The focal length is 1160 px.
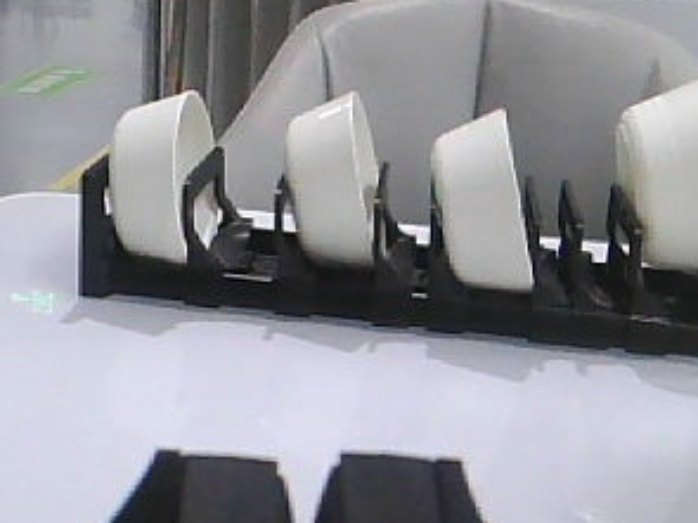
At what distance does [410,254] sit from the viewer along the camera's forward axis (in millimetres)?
768

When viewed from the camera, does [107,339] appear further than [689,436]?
Yes

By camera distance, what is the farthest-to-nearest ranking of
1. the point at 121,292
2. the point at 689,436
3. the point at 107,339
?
the point at 121,292, the point at 107,339, the point at 689,436

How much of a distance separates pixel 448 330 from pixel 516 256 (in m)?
0.061

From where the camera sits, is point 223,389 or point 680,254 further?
point 680,254

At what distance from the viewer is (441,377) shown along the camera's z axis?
0.651 metres

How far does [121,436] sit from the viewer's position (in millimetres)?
556

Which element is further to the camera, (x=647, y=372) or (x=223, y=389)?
(x=647, y=372)

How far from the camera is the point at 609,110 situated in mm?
1012

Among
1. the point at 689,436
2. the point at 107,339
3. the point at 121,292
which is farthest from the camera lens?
the point at 121,292

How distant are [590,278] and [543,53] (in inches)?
13.18

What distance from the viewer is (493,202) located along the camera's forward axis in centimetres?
67.8

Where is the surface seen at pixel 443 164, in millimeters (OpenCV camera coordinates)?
(56, -58, 694)

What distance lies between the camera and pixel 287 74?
3.296ft

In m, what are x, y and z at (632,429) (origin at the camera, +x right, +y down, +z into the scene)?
(0.147, 0.087, 0.607)

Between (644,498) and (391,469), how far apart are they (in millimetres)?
459

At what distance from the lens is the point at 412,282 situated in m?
0.720

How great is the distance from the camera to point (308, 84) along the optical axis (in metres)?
1.004

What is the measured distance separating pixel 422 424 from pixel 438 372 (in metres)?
0.066

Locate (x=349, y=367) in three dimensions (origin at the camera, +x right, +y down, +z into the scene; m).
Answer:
(0.000, 0.060, 0.652)

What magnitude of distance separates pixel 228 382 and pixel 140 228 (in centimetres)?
13.6

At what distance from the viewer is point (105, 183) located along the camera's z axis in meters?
0.711

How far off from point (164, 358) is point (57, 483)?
146 millimetres
